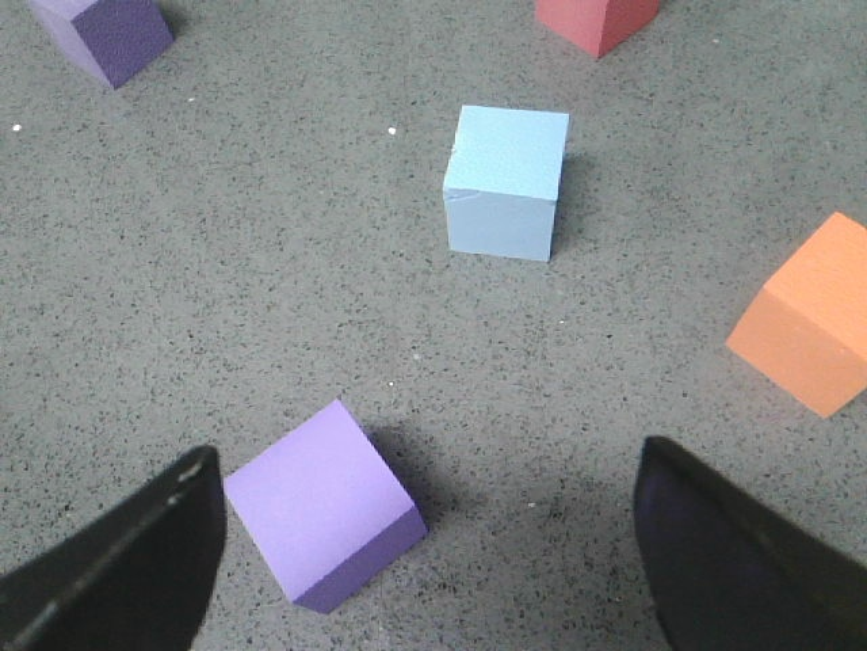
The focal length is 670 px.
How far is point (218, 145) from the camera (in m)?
0.460
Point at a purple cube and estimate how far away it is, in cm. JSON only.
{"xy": [320, 502], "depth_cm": 28.0}
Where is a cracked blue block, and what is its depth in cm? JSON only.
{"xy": [501, 186], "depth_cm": 35.0}
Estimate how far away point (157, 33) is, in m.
0.498
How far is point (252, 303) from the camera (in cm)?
39.8
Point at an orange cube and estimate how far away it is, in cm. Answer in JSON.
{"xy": [802, 331], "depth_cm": 30.8}
